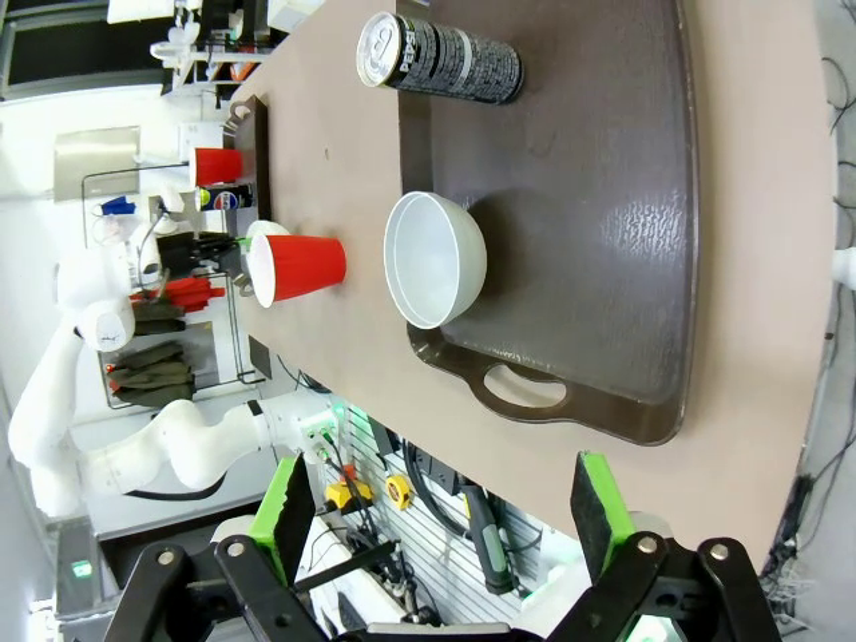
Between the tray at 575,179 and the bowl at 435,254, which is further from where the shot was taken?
The bowl.
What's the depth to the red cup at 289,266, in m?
0.572 m.
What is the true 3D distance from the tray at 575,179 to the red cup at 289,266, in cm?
37.7 cm.
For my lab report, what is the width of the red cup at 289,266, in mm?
80 mm.
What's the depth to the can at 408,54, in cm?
26.4 cm.
